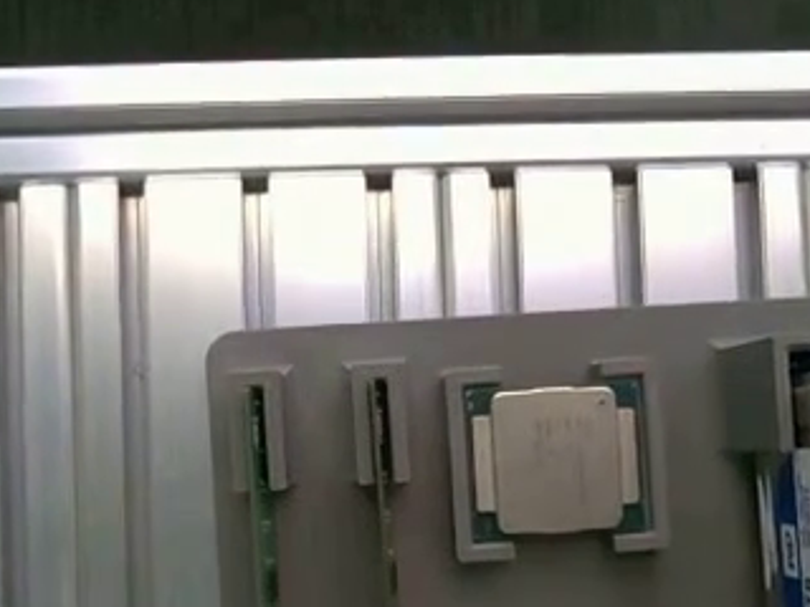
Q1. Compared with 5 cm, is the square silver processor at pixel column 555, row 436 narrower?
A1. Yes

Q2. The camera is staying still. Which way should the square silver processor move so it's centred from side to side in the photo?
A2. Left

